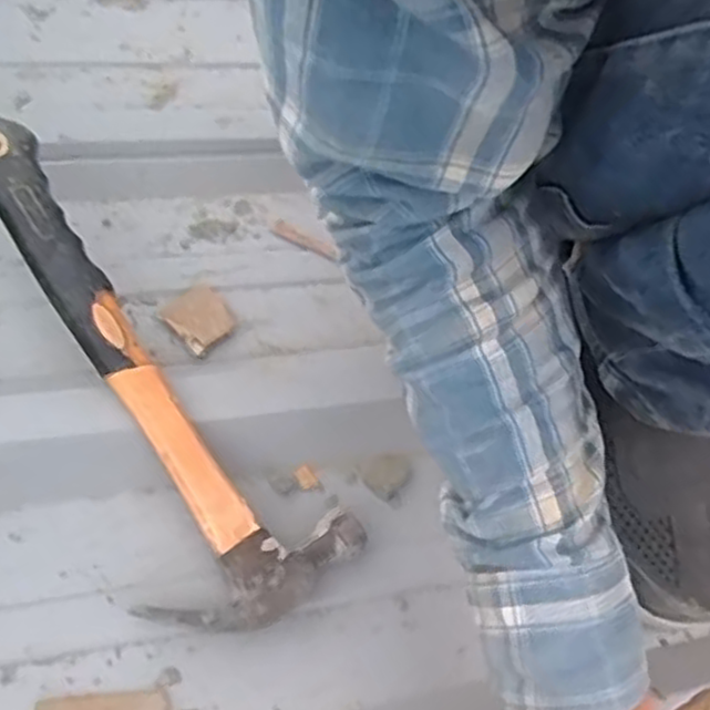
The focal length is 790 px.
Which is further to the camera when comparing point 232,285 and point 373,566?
point 232,285

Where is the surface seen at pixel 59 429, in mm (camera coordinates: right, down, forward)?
(-163, 41, 435)

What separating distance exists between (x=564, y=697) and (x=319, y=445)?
218 mm

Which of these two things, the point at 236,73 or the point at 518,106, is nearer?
the point at 518,106

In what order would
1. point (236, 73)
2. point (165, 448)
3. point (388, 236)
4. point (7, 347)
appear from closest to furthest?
point (388, 236), point (165, 448), point (7, 347), point (236, 73)

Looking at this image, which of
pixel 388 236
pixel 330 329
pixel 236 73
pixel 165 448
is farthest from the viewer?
pixel 236 73

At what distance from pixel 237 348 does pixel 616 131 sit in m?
0.307

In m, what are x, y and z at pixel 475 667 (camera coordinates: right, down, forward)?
(0.066, 0.170, 0.438)

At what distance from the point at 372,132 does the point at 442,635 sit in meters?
0.295

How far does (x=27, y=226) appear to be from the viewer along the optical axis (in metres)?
0.438

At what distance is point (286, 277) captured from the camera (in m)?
0.553

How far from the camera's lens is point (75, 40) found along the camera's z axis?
0.624 meters

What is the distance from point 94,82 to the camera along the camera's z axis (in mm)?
600

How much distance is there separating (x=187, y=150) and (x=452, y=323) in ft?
1.007

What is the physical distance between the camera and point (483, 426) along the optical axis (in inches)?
13.10

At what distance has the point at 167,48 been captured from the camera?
641 millimetres

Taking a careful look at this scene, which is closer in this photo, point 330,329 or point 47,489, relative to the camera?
point 47,489

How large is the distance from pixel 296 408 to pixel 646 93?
0.953 feet

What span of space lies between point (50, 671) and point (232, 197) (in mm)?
334

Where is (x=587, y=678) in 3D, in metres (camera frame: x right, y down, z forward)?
(0.089, 0.124, 0.310)

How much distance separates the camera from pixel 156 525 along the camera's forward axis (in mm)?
452

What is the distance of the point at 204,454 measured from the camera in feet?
1.434

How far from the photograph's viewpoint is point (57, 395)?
17.35 inches
